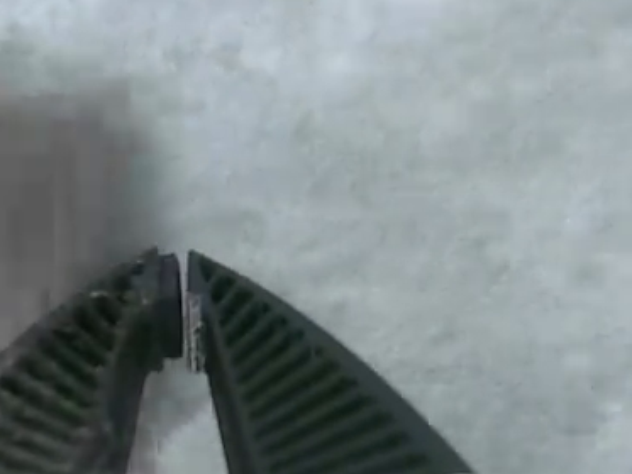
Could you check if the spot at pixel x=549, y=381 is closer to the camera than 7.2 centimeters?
no
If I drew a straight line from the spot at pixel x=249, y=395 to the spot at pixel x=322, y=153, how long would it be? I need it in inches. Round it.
approx 2 inches
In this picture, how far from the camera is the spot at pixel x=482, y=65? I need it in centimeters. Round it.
The depth is 14 centimeters.
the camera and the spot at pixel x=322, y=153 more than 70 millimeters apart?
yes
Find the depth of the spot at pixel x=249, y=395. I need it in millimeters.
That's 100 millimeters.
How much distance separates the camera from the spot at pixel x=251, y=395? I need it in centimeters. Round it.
Looks like 10 centimeters.
